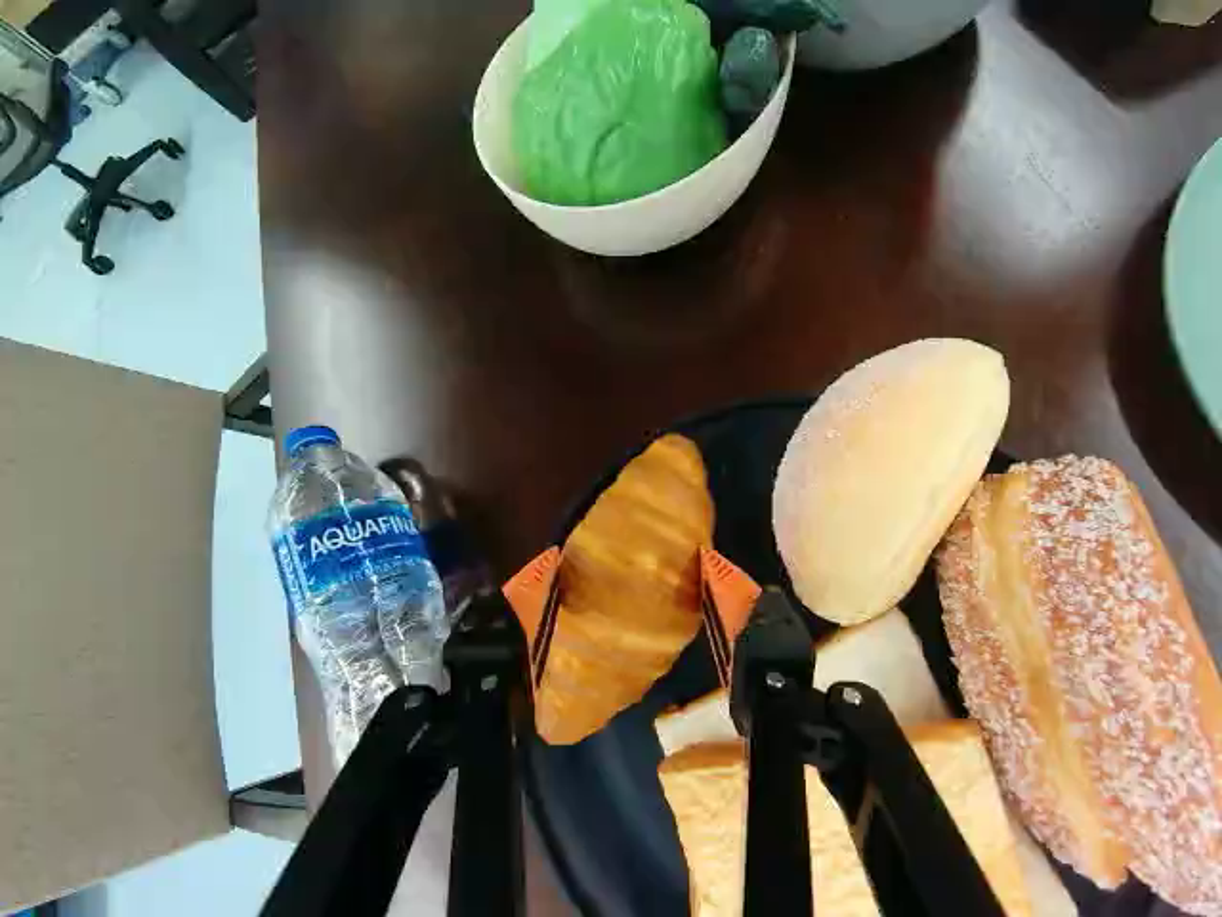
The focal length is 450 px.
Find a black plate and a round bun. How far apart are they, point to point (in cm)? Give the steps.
Black plate: at (596, 797), depth ≈ 20.2 cm
Round bun: at (888, 453), depth ≈ 15.7 cm
Difference in the image plane ≈ 18.5 cm
Depth difference = 20.2 - 15.7 = 4.5 cm
Straight-line distance = √(difference in the image plane² + depth difference²) = √(18.5² + 4.5²) = 19.0 cm
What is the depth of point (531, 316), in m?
0.28
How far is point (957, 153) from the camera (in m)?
0.24
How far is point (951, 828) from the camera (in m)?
0.09
